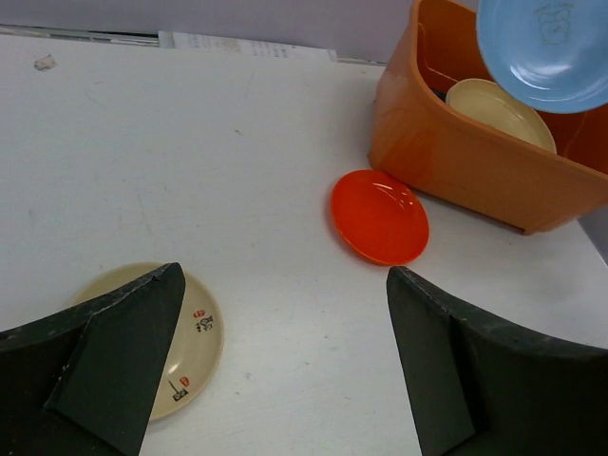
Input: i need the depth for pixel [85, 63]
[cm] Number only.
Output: 50.9
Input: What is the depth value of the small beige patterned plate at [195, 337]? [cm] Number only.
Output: 38.0
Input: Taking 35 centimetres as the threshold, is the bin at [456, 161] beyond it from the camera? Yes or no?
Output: Yes.
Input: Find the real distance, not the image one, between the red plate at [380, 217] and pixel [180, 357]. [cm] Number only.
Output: 31.5
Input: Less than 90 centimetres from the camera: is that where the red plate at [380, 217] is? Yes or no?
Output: Yes.
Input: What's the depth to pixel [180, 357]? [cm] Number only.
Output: 36.8
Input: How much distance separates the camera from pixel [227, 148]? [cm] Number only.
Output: 51.0
